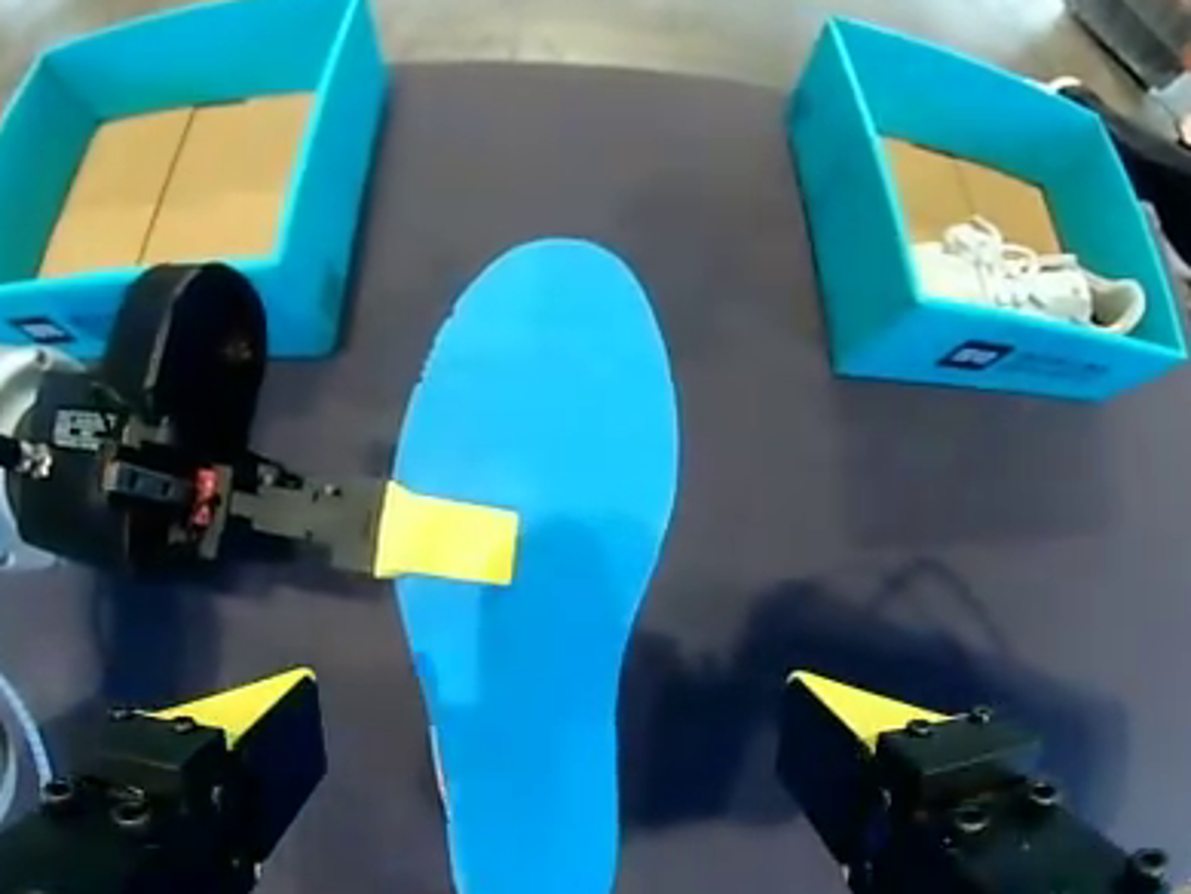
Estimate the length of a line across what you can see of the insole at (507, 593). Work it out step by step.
Real size ≈ 7.5 cm
Edge pixels: (399, 593), (647, 593)
Size in pixels = 647 - 399 = 248 px
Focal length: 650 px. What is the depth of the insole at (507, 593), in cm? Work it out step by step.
Depth = focal length × real size / size in pixels = 650 × 7.5 / 248 = 19.7 cm
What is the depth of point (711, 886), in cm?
39.9
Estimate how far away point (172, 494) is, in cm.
15.7
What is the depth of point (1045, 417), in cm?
50.8
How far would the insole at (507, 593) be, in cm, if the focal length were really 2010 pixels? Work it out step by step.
Depth = focal length × real size / size in pixels = 2010 × 7.5 / 248 = 60.8 cm
